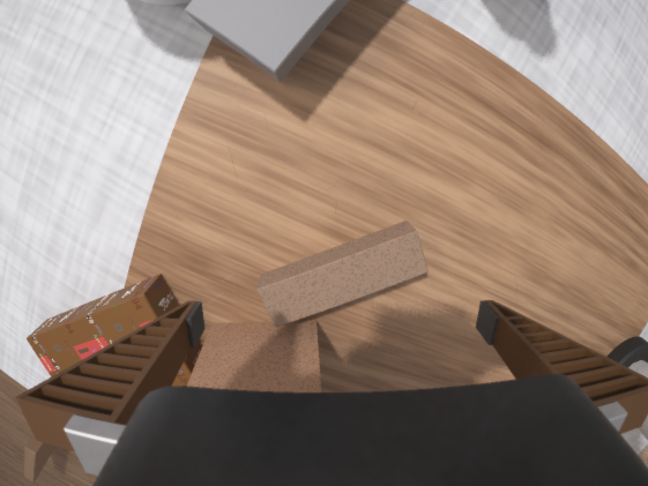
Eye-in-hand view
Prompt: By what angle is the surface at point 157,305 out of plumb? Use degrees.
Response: 1

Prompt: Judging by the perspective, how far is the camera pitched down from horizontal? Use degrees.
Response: 72

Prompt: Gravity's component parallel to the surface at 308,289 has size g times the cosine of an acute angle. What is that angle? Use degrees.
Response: 90

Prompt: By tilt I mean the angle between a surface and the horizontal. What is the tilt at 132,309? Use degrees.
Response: 0

